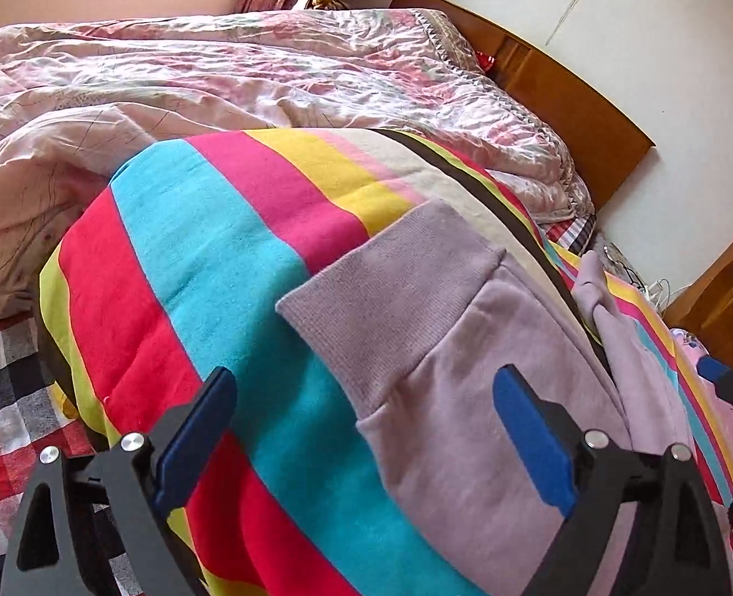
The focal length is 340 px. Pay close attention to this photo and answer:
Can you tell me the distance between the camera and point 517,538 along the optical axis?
0.12m

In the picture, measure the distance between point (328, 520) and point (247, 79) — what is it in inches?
21.80

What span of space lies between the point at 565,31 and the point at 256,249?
1.69 m

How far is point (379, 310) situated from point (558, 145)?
1344 mm

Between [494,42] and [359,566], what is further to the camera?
[494,42]

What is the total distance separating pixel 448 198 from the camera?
0.784 ft

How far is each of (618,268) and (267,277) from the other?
4.652 ft

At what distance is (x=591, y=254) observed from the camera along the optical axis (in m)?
0.30

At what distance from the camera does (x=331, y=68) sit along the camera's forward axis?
2.786 ft

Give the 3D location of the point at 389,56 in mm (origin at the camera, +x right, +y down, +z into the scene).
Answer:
(92, -926, 1072)

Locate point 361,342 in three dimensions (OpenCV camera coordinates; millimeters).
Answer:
(-2, 19, 147)

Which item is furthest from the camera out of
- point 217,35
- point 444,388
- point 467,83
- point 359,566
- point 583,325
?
point 467,83

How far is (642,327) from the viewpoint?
353mm

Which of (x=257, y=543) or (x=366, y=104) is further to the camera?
(x=366, y=104)

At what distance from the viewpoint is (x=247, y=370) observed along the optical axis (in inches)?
5.08

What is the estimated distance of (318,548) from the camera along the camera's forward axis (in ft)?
0.38

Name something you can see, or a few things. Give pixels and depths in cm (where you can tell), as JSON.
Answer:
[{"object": "striped blanket", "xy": [214, 268], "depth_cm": 14.3}, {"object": "wide ribbed cuff", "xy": [369, 301], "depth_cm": 15.8}, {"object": "wooden nightstand", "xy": [732, 301]}]

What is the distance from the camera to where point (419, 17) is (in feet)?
3.58
